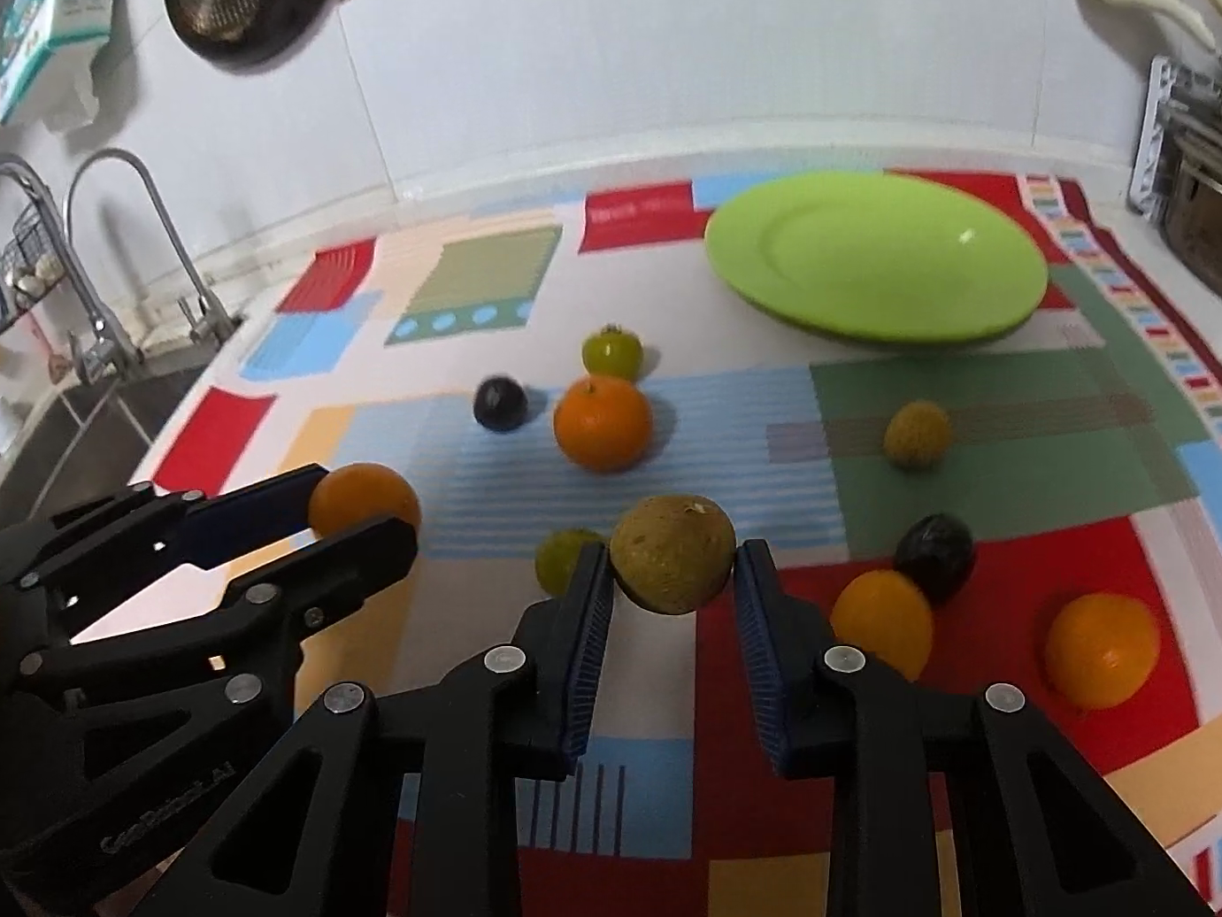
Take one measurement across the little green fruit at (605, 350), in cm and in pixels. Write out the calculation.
Actual size ≈ 3.0 cm
Endpoints: (582, 346), (643, 358)
Apparent size = sqrt((643 - 582)^2 + (358 - 346)^2) = 62 px
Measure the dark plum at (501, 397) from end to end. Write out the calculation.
Actual size ≈ 2.7 cm
Endpoints: (501, 374), (501, 433)
Apparent size = 433 - 374 = 59 px
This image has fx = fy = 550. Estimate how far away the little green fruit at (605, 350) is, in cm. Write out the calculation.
Distance from the camera = focal length * actual size / apparent size = 550 * 3.0 / 62 = 26.6 cm
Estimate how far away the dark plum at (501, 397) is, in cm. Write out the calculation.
Distance from the camera = focal length * actual size / apparent size = 550 * 2.7 / 59 = 25.2 cm
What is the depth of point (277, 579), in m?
0.088
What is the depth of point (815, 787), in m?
0.128
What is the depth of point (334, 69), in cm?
34.1
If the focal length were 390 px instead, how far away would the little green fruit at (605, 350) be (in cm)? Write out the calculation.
Distance from the camera = focal length * actual size / apparent size = 390 * 3.0 / 62 = 18.9 cm
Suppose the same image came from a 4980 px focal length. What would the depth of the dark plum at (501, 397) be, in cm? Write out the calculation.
Distance from the camera = focal length * actual size / apparent size = 4980 * 2.7 / 59 = 227.9 cm
